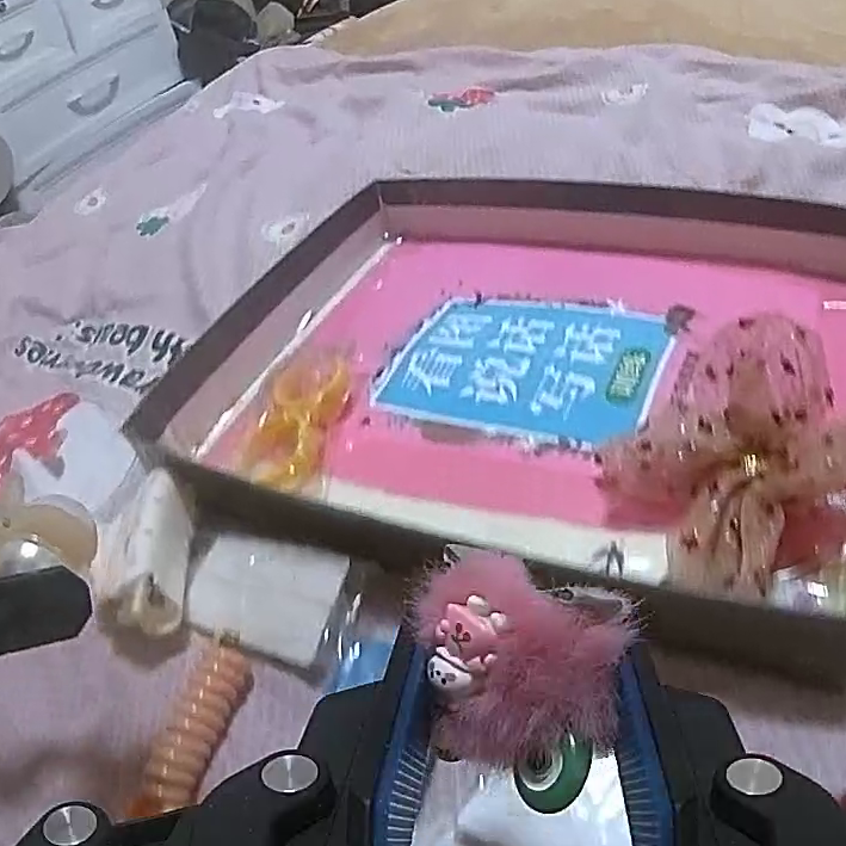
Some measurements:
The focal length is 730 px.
(1) To be at the fluffy pink pompom clip, must the box at x=516, y=325 go farther from the camera or closer to it?
Solution: closer
(2) Compared with 0.013 meters, is the fluffy pink pompom clip wider? Write 1 for yes and 0 for no.
Solution: 1
(3) The fluffy pink pompom clip remains still. In the picture, must the box at x=516, y=325 travel down or up to get to it?
Solution: down
